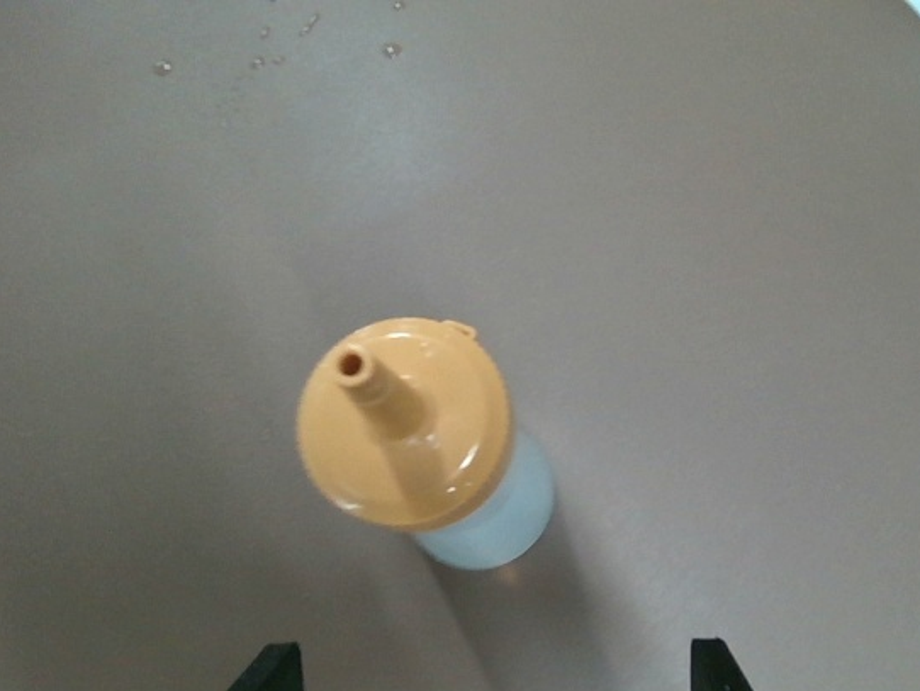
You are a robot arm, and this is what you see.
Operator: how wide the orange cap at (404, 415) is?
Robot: 0.056 meters
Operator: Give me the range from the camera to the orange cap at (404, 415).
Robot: 0.159 meters
